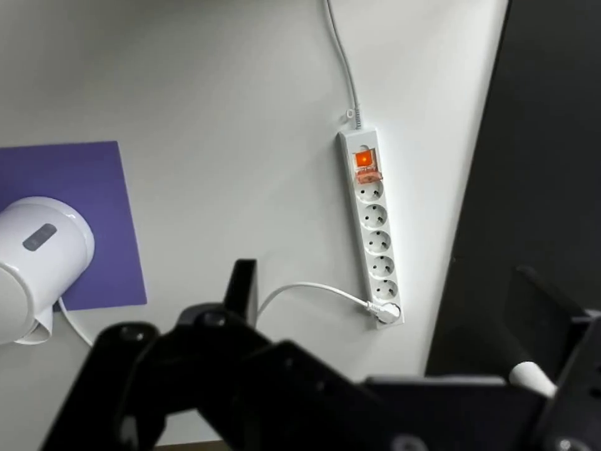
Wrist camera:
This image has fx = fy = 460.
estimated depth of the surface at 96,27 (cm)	57
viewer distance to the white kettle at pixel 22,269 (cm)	50
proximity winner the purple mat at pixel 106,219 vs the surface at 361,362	purple mat at pixel 106,219
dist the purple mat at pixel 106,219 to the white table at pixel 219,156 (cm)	19
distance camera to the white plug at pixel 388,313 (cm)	74
